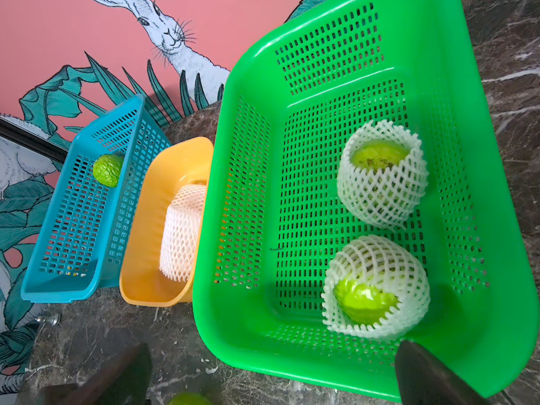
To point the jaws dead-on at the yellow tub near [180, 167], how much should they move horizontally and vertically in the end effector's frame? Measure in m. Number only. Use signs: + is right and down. (-0.170, 0.052)
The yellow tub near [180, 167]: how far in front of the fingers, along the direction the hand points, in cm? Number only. 39.8
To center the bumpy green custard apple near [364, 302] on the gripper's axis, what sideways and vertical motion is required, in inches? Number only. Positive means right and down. (2.7, 2.0)
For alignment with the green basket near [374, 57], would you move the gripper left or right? right
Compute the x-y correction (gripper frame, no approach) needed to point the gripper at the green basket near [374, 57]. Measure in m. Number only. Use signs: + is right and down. (0.135, -0.110)
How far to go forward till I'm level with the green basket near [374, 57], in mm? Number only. 322
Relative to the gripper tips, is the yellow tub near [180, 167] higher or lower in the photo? higher
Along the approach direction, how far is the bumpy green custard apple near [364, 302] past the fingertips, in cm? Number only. 7.9
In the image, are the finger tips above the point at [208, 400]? yes
